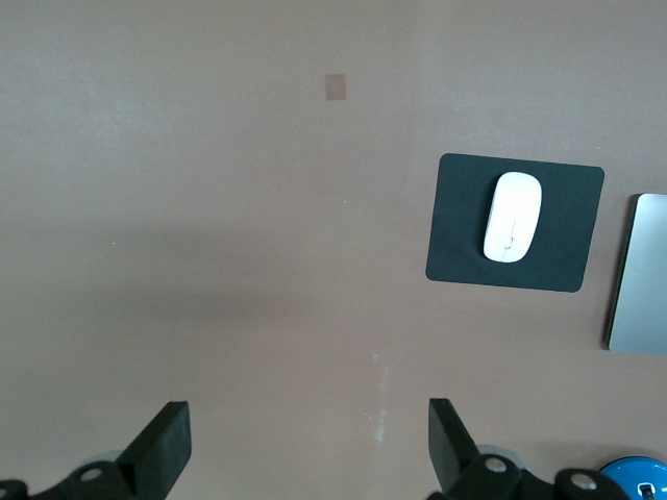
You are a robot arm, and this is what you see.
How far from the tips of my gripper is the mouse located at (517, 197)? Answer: 41.4 centimetres
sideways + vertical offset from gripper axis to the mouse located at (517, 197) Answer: right 22.7 centimetres / up 10.3 centimetres
